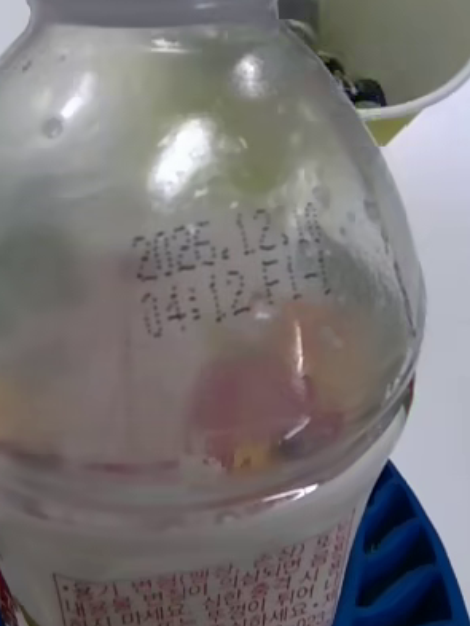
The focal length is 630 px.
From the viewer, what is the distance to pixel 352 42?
45.5 cm

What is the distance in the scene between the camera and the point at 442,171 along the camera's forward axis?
0.600m

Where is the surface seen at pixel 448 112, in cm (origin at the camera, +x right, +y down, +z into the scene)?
(21.1, -20.0, 62.5)

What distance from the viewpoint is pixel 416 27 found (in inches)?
15.84

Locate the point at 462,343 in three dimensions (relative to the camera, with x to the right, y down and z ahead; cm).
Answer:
(18.9, 2.4, 54.7)

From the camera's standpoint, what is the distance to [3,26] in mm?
546

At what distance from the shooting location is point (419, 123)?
61.2 centimetres

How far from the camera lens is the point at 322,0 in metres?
0.455

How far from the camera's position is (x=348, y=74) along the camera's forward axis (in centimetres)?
46.4

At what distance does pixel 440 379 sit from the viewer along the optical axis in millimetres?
532

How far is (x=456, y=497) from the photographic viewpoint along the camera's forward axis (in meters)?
0.505
